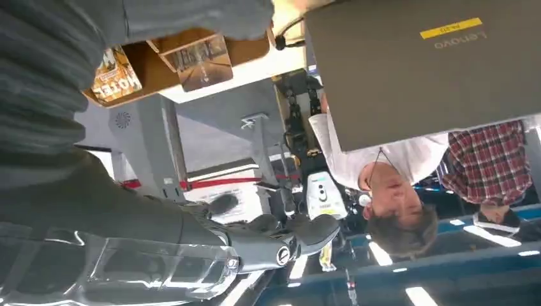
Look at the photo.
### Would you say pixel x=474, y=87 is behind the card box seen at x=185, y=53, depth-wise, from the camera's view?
yes

